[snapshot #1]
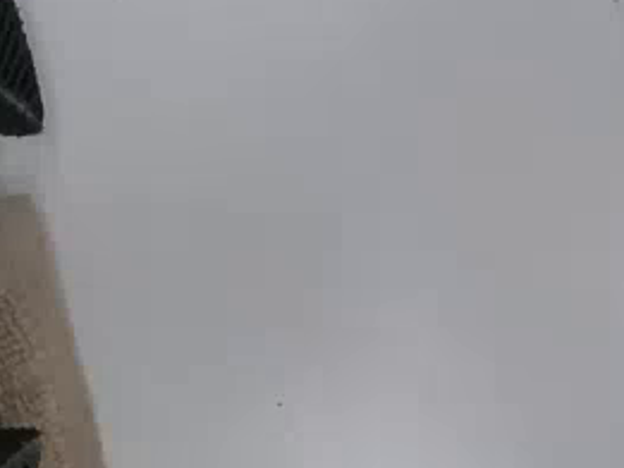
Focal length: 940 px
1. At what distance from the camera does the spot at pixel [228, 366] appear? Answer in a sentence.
The estimated depth of the spot at pixel [228, 366] from the camera is 23.9 cm.
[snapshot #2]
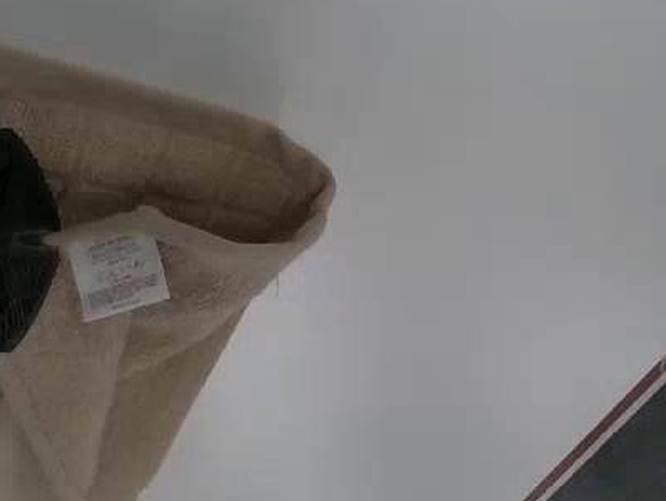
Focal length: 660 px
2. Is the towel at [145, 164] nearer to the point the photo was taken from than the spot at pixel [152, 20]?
no
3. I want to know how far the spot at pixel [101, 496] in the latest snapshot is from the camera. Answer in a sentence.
The spot at pixel [101, 496] in the latest snapshot appears at a camera distance of 34.6 cm.
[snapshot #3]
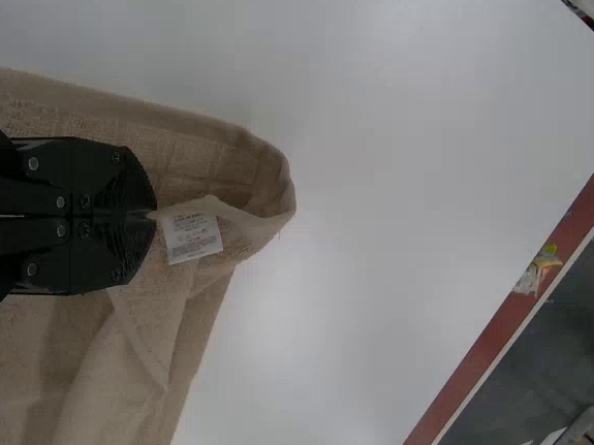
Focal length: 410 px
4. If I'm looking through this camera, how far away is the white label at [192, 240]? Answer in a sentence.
The white label at [192, 240] sits 26.6 cm from the camera.
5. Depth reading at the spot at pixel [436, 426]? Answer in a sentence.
In this image, the depth of the spot at pixel [436, 426] is roughly 314.6 cm.
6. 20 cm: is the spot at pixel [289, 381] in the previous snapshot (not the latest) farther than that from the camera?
yes
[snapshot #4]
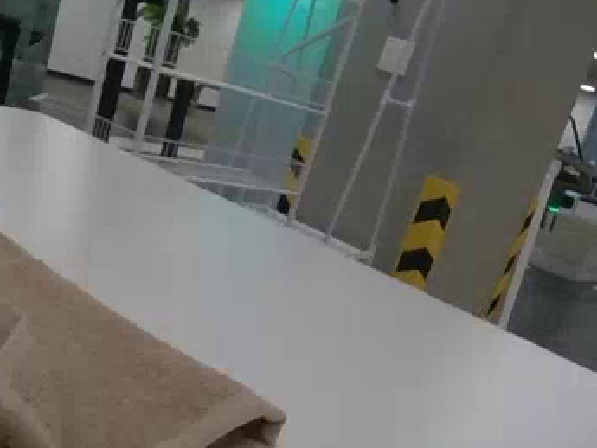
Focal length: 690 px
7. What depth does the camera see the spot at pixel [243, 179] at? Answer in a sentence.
Along the camera's viewing axis, the spot at pixel [243, 179] is 228.9 cm out.
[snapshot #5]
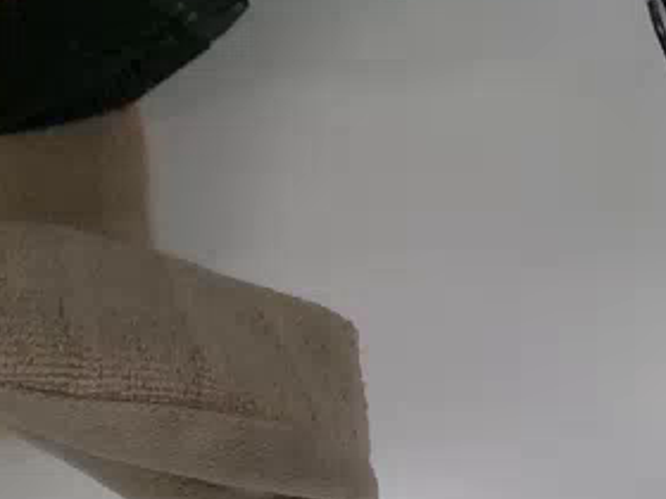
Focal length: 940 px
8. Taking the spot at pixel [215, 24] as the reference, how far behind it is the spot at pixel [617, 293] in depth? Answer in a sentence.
Compared with the spot at pixel [215, 24], the spot at pixel [617, 293] is farther from the lens by 20.8 cm.
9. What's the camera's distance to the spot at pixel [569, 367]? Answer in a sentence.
The camera sees the spot at pixel [569, 367] at a depth of 48.9 cm.
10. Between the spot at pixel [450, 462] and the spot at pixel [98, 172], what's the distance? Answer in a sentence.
As the crow flies, the spot at pixel [450, 462] to the spot at pixel [98, 172] is 23.1 cm.
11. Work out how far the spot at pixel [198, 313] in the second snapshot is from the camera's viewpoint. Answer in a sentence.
The depth of the spot at pixel [198, 313] in the second snapshot is 29.4 cm.
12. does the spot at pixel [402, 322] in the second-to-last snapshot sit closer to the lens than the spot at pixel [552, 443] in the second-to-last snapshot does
no
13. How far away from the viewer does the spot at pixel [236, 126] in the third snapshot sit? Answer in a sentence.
The camera sees the spot at pixel [236, 126] in the third snapshot at a depth of 25.6 cm.
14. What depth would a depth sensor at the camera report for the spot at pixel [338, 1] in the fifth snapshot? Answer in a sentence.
The distance between the lens and the spot at pixel [338, 1] in the fifth snapshot is 37.9 cm.
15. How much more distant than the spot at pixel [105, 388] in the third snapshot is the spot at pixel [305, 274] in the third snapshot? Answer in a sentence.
The range offset of the spot at pixel [305, 274] in the third snapshot beyond the spot at pixel [105, 388] in the third snapshot is 5.6 cm.
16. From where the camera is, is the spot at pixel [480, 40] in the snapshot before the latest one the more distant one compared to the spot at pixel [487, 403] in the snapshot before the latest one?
yes
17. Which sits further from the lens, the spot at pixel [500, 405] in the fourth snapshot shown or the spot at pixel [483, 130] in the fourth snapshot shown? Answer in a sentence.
Between the spot at pixel [483, 130] in the fourth snapshot shown and the spot at pixel [500, 405] in the fourth snapshot shown, the object deeper in the scene is the spot at pixel [483, 130] in the fourth snapshot shown.
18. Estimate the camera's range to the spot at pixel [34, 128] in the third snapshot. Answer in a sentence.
The z-distance from the camera to the spot at pixel [34, 128] in the third snapshot is 20.9 cm.
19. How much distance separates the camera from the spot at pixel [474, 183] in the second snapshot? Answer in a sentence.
The scene depth at the spot at pixel [474, 183] in the second snapshot is 33.2 cm.
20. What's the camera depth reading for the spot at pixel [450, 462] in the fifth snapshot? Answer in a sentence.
The distance between the lens and the spot at pixel [450, 462] in the fifth snapshot is 46.0 cm.
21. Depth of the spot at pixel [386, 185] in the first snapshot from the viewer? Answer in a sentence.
The z-distance from the camera to the spot at pixel [386, 185] in the first snapshot is 26.9 cm.
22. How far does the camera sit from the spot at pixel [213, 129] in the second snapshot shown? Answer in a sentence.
Relative to the camera, the spot at pixel [213, 129] in the second snapshot shown sits at a depth of 24.9 cm.
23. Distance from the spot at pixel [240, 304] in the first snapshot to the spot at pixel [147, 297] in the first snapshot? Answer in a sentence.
Going straight from the spot at pixel [147, 297] in the first snapshot to the spot at pixel [240, 304] in the first snapshot covers 2.6 cm.
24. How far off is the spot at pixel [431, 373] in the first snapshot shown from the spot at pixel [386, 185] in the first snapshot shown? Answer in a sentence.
A string stretched from the spot at pixel [386, 185] in the first snapshot shown to the spot at pixel [431, 373] in the first snapshot shown would measure 6.0 cm.
